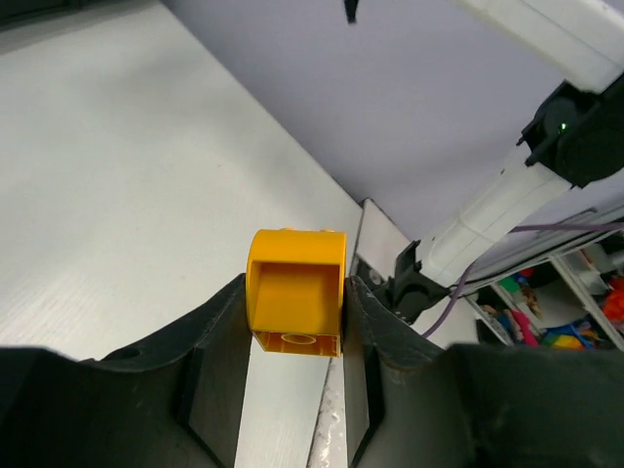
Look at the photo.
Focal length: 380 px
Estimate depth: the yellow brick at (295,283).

The depth is 0.129 m.

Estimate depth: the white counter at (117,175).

The depth is 0.406 m.

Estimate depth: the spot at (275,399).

The depth is 0.414 m.

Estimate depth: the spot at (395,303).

The depth is 0.539 m.

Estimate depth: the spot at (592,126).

The depth is 0.335 m.

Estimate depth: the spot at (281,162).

The depth is 0.644 m.

